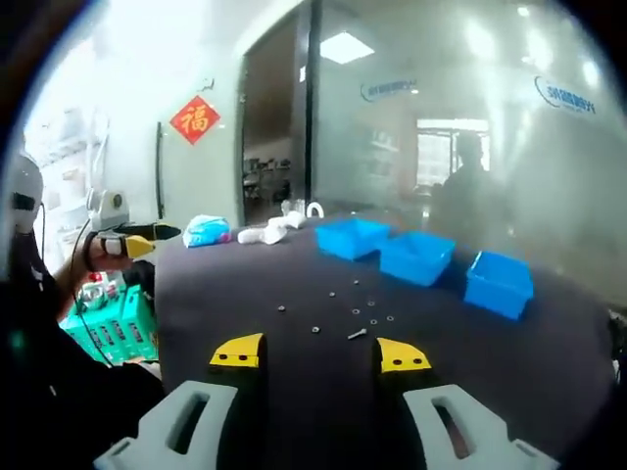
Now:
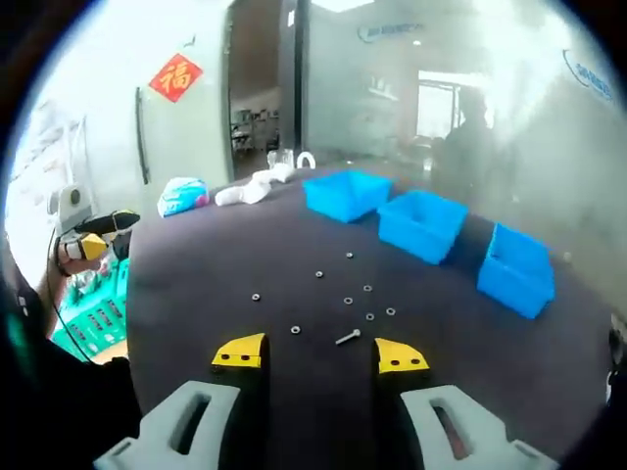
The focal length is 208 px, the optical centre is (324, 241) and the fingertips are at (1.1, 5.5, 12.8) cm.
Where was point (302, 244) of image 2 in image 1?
[315, 274]
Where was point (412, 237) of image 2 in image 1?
[408, 266]
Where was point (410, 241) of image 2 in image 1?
[406, 270]
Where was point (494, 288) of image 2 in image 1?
[479, 298]
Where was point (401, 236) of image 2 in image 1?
[398, 267]
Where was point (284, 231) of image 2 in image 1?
[300, 265]
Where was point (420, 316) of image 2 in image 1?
[416, 324]
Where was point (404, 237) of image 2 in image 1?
[401, 267]
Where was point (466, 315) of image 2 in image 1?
[454, 320]
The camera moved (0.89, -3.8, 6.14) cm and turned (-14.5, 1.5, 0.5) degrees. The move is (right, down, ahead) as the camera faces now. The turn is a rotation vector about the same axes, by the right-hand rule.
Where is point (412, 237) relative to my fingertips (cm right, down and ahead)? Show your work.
In image 1: (408, 266)
Lens distortion: too large to triangulate
Depth ≈ 27.6 cm
Right of the camera ≈ 12.5 cm
Down from the camera ≈ -0.5 cm
From the fingertips = (right, down, depth) − fingertips = (12.5, -0.5, 27.6) − (1.1, 5.5, 12.8) = (11.4, -6.0, 14.8) cm
Would the fingertips close on that exact spot? no
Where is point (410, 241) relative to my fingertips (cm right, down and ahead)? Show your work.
In image 1: (406, 270)
Lens distortion: too large to triangulate
Depth ≈ 28.1 cm
Right of the camera ≈ 12.4 cm
Down from the camera ≈ 0.0 cm
From the fingertips = (right, down, depth) − fingertips = (12.4, 0.0, 28.1) − (1.1, 5.5, 12.8) = (11.3, -5.5, 15.3) cm
Would the fingertips close on that exact spot? no
